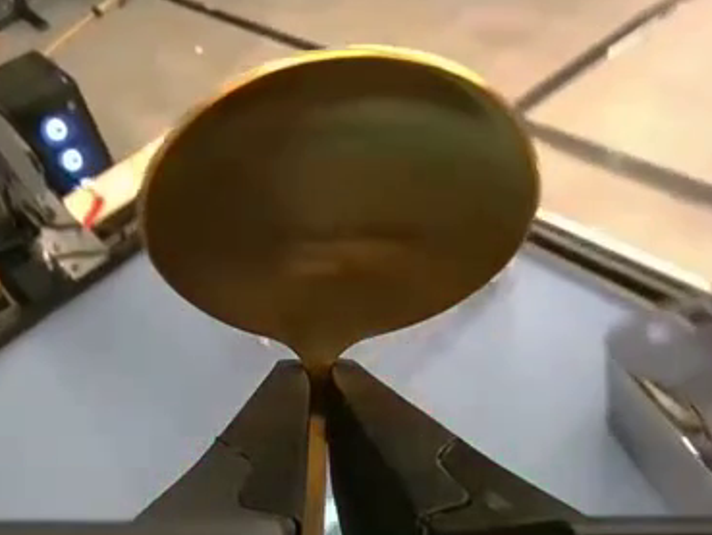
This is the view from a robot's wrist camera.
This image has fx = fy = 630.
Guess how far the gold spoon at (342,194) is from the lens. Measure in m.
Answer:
0.10 m.
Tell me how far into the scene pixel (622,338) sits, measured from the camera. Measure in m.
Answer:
0.43 m.
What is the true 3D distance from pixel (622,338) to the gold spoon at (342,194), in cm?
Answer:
38 cm.
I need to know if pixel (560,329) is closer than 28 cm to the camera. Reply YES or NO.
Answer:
NO.
